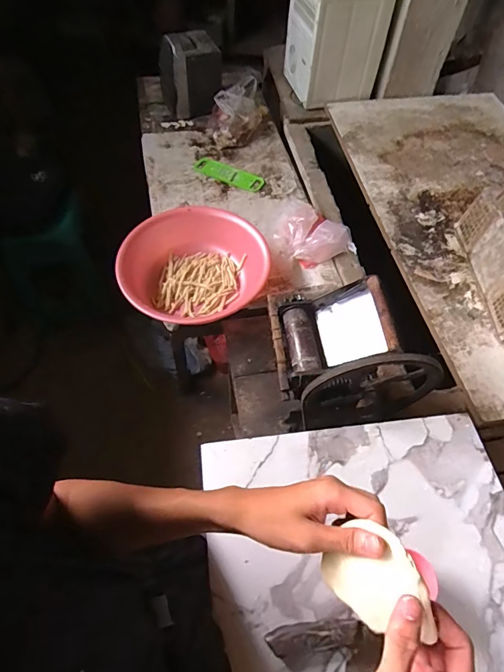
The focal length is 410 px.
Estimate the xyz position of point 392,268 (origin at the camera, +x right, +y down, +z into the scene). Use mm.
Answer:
(392, -190, 1135)

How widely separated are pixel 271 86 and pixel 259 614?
7.635 ft

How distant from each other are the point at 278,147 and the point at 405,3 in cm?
65.9

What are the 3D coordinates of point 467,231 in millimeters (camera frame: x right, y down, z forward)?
(677, -330, 1278)

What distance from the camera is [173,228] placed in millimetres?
1234

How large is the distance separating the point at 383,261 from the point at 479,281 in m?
0.278

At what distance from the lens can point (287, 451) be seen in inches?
28.14

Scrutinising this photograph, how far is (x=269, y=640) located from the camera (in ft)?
1.790

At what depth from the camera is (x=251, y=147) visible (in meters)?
1.616

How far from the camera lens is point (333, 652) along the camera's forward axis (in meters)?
0.547

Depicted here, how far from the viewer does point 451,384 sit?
1088mm

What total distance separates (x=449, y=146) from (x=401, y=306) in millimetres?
903

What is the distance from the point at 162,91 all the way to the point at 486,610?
210.5cm

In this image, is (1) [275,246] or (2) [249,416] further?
(1) [275,246]

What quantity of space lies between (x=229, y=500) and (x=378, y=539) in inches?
5.26

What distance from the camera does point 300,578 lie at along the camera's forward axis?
0.600 metres

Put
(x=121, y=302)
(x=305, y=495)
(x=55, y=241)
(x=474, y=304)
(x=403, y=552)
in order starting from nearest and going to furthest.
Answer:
(x=403, y=552) → (x=305, y=495) → (x=474, y=304) → (x=55, y=241) → (x=121, y=302)

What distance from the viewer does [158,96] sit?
1893 millimetres

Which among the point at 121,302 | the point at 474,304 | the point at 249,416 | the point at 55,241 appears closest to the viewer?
the point at 249,416

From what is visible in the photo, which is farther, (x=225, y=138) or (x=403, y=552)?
(x=225, y=138)

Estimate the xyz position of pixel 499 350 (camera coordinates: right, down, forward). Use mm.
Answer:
(662, 38, 1088)

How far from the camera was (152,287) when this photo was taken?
1.240 metres

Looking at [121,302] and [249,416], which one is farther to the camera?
[121,302]
